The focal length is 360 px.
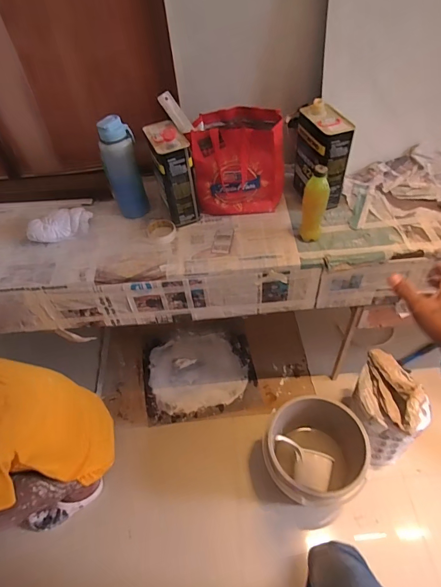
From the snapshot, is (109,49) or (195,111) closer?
(109,49)

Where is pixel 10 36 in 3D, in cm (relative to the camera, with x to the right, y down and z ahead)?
(-58.2, -71.1, 100.7)

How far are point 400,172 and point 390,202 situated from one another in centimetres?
16.1

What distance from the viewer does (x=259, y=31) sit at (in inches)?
38.80

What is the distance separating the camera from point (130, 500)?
1402 millimetres

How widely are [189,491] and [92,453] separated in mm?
422

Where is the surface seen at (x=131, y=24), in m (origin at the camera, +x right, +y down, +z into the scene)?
(-0.234, -0.707, 0.954)

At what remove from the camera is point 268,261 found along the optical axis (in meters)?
1.00

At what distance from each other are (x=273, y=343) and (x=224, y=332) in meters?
0.25

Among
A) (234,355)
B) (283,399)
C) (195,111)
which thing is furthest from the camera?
(234,355)

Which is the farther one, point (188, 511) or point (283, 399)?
point (283, 399)

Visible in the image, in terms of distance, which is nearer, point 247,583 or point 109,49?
point 109,49

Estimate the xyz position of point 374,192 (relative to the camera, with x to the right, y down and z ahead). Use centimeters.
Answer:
(49.1, -32.0, 115.9)

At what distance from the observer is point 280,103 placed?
1108 mm

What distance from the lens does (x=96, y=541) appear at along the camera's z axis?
1.35m

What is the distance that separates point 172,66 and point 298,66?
0.36 metres

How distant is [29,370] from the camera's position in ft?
3.55

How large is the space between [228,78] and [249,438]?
1.29 meters

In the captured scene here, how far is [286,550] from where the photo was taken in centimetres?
118.7

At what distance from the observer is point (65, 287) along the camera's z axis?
1026 millimetres

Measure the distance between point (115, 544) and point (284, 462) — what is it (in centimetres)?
67.6

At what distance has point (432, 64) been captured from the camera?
115.0 centimetres

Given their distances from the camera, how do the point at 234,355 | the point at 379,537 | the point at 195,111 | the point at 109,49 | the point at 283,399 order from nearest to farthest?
the point at 109,49 → the point at 195,111 → the point at 379,537 → the point at 283,399 → the point at 234,355
